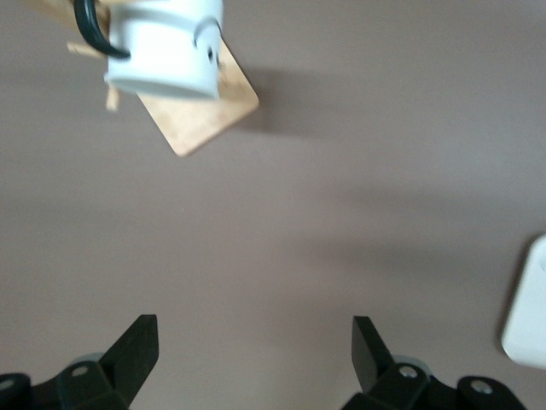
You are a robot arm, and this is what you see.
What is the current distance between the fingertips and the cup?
approx. 21.1 cm
